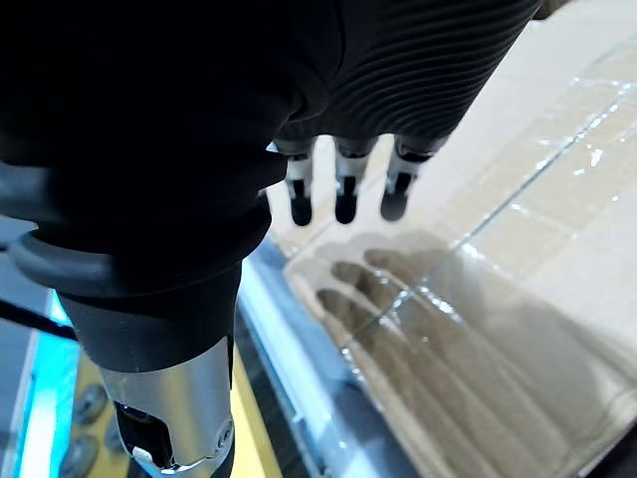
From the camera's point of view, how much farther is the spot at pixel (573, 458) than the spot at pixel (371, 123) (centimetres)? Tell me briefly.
About 4.1 cm.
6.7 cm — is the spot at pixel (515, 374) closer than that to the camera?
No.
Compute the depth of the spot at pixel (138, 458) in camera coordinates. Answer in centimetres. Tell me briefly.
Around 7.3 cm.
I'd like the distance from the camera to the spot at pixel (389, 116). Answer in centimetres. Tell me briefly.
Estimated at 7.7 cm.
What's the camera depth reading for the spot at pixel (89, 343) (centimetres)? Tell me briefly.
Estimated at 6.3 cm.
